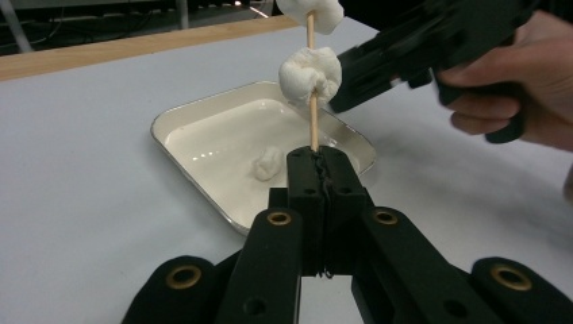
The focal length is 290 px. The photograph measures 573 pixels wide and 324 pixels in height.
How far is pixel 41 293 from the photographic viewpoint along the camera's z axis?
0.155m

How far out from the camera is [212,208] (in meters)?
0.212

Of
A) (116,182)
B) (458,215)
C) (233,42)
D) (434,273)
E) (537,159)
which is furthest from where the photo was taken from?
(233,42)

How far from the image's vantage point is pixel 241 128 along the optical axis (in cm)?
27.8

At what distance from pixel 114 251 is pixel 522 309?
0.643 ft

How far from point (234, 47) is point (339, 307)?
353 millimetres

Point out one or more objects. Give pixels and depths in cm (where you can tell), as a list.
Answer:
- upright wooden skewer (314, 124)
- tray (169, 135): 25.6 cm

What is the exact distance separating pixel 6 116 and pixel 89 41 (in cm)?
168.8

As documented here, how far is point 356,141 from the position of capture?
0.272m

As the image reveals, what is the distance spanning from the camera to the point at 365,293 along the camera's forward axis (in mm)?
72

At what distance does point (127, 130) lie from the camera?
0.840ft

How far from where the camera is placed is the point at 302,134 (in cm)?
28.7

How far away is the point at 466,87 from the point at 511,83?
30mm

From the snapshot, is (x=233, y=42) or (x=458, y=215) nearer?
(x=458, y=215)

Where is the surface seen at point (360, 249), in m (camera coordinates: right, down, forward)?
(0.019, 0.023, 0.076)

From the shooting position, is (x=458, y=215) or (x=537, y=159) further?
(x=537, y=159)

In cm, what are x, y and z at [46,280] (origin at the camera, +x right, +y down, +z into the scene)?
(-13.2, 6.5, 16.0)

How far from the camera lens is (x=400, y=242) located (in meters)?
0.063
